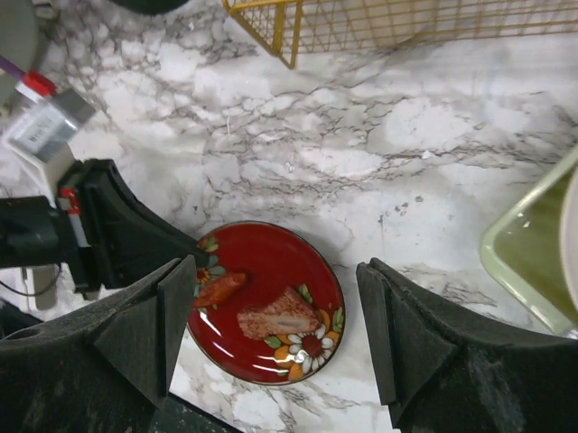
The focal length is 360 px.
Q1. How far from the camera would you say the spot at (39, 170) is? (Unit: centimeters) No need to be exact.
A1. Maybe 23 centimeters.

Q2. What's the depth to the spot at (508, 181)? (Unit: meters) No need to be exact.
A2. Its depth is about 0.27 meters.

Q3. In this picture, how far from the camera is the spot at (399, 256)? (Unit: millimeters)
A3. It's about 303 millimeters away.

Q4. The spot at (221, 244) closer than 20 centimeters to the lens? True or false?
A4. false

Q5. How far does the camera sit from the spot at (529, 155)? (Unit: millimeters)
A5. Roughly 266 millimeters.

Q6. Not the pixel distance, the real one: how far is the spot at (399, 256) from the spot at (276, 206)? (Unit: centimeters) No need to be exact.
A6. It's about 12 centimeters.

